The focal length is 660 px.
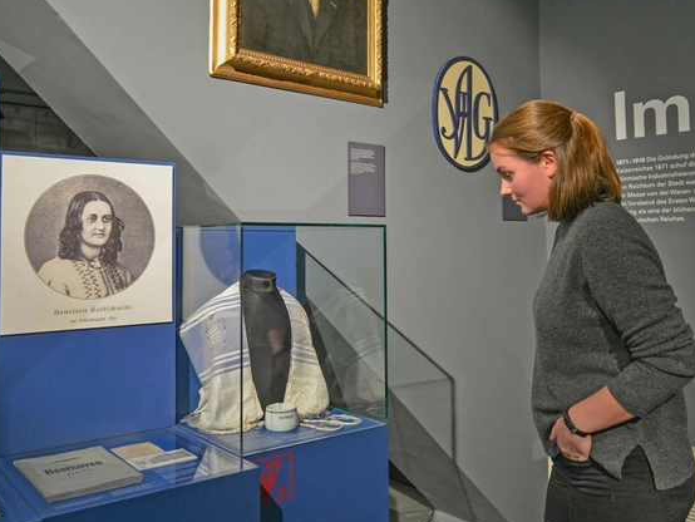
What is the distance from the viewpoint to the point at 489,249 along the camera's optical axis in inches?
127

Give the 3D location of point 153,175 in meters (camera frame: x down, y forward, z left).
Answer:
(-0.23, 1.75, 0.51)

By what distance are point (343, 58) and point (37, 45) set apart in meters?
1.10

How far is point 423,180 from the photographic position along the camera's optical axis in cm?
291

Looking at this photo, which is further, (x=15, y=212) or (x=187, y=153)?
(x=187, y=153)

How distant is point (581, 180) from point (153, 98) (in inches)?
52.6

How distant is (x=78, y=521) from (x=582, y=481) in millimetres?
972

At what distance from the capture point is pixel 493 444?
10.5 feet

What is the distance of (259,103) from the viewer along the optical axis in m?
2.33

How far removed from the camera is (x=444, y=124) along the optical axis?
3008mm

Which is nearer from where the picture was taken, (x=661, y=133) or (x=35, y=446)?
(x=35, y=446)

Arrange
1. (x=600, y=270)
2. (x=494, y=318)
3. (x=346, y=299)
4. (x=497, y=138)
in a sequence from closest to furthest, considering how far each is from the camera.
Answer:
(x=600, y=270), (x=497, y=138), (x=346, y=299), (x=494, y=318)

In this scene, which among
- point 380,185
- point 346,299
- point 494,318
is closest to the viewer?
point 346,299

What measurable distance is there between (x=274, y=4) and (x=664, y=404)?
1.77 metres

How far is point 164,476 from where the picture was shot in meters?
1.35

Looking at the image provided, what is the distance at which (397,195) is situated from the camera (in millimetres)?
2808

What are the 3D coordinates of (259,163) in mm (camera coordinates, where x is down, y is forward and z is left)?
(-341, 2331, 310)

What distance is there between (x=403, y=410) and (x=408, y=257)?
0.66 metres

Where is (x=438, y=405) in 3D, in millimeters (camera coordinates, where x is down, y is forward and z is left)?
(651, 2979, -408)

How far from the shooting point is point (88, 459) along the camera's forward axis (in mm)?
1429

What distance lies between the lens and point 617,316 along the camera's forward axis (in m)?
1.25

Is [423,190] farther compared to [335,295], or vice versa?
[423,190]

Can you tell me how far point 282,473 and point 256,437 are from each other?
11cm
